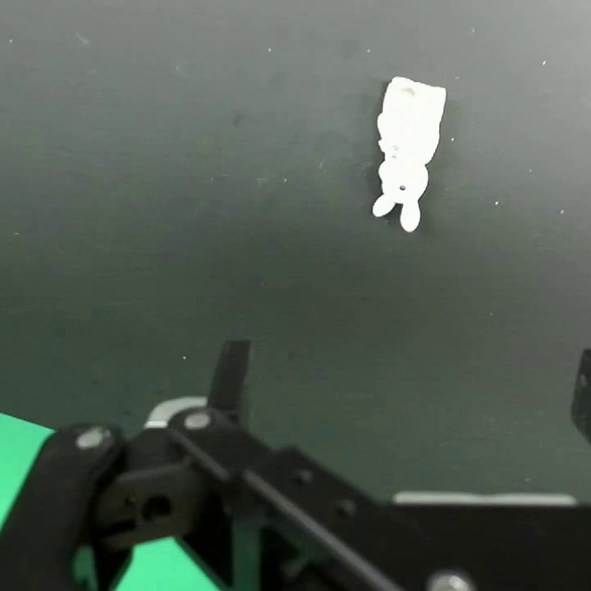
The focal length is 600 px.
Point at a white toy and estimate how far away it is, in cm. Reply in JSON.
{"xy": [410, 135], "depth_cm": 39.5}
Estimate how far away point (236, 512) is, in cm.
9.5
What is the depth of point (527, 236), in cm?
43.9
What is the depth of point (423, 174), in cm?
40.9
